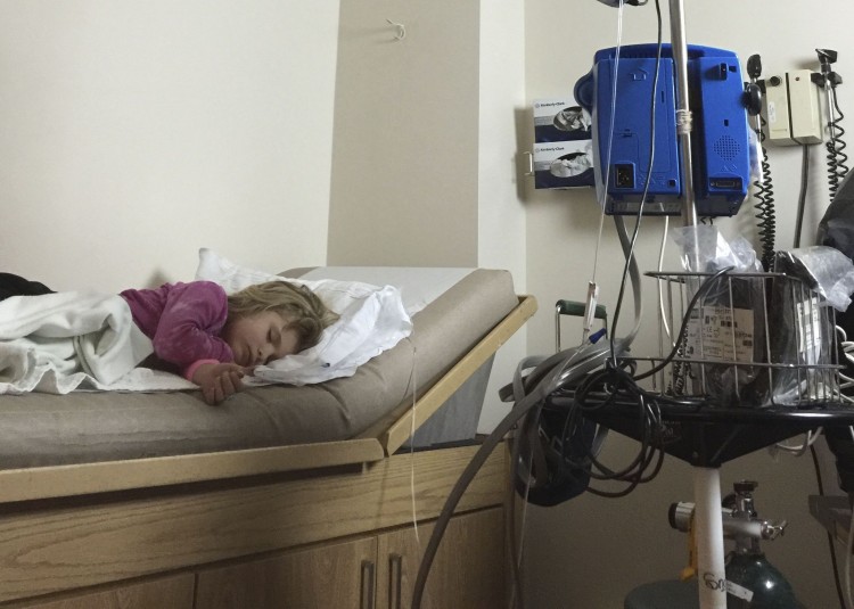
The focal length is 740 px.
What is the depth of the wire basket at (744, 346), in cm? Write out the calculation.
Endpoints: (647, 377), (838, 376)
True size ≈ 21.9 cm
Apparent size = √((838 - 647)² + (377 - 376)²) = 191 px
Distance = focal length · true size / apparent size = 740 · 21.9 / 191 = 84.8 cm
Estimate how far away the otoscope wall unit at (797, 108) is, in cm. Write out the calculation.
Endpoints: (793, 70), (793, 145)
True size ≈ 16.6 cm
Apparent size = 145 - 70 = 75 px
Distance = focal length · true size / apparent size = 740 · 16.6 / 75 = 163.8 cm
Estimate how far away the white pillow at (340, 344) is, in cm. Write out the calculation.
Endpoints: (196, 279), (413, 324)
True size ≈ 37.3 cm
Apparent size = √((413 - 196)² + (324 - 279)²) = 222 px
Distance = focal length · true size / apparent size = 740 · 37.3 / 222 = 124.3 cm
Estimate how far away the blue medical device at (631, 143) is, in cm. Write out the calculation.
Endpoints: (574, 100), (744, 100)
True size ≈ 25.5 cm
Apparent size = 744 - 574 = 170 px
Distance = focal length · true size / apparent size = 740 · 25.5 / 170 = 111.0 cm
